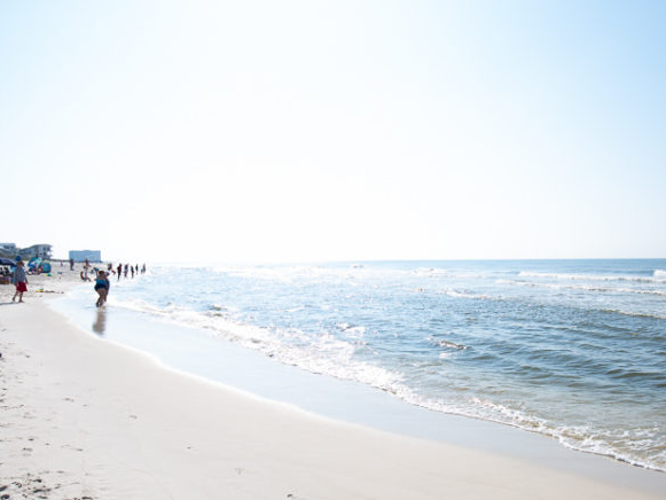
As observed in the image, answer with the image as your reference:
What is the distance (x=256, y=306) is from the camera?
28.6m

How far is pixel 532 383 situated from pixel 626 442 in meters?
3.33

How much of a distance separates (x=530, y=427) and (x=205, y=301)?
27.8 meters

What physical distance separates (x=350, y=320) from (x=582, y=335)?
9397 mm

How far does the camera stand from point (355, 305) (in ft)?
93.5

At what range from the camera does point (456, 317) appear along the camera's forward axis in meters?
21.5

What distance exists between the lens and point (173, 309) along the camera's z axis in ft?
89.5

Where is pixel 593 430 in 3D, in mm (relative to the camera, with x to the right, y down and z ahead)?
(4084, 2838, 7204)

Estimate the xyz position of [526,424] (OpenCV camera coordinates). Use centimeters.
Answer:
(317, 286, 757)

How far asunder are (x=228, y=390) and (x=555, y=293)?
30.3 metres

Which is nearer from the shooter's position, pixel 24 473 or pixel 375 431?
pixel 24 473

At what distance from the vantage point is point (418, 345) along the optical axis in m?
14.7

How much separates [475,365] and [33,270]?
199 ft

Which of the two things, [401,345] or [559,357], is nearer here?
[559,357]

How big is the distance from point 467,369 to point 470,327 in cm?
711

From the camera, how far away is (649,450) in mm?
6403

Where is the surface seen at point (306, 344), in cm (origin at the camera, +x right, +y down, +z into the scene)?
(-73, 305, 1531)

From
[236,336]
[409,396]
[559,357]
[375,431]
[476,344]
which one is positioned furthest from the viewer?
[236,336]

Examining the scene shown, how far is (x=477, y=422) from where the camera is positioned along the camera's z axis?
25.5ft

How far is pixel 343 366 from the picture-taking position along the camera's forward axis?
39.7 feet

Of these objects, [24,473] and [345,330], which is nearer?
[24,473]

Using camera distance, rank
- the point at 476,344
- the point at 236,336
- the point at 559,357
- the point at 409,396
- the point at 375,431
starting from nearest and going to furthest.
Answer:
the point at 375,431, the point at 409,396, the point at 559,357, the point at 476,344, the point at 236,336

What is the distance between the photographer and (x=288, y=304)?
98.8 ft
